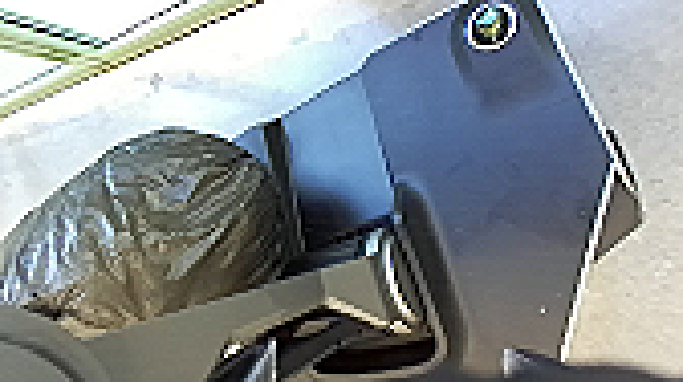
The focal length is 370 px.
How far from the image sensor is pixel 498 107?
16.61 inches

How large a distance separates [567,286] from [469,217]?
0.119 meters

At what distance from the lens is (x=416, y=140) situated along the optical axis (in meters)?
0.467

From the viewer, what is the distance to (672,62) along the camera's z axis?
56.0 cm

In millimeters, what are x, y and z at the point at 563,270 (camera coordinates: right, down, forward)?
(230, 82, 379)

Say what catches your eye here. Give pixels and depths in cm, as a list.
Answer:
- pale floor [315,46]: 83.5 cm

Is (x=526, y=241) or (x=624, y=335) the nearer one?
(x=526, y=241)

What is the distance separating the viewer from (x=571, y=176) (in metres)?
0.383

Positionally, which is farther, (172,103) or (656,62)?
(172,103)

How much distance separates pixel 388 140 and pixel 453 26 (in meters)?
0.157

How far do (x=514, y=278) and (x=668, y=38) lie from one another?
1.588ft

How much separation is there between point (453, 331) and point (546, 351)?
0.094 metres

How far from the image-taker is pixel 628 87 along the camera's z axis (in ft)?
1.925

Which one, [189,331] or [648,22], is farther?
[648,22]

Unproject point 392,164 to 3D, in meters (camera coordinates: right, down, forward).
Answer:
(0.068, -0.035, 0.484)

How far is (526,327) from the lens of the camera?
0.389 m

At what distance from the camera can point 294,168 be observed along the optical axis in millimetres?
613

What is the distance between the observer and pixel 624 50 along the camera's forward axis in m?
0.587
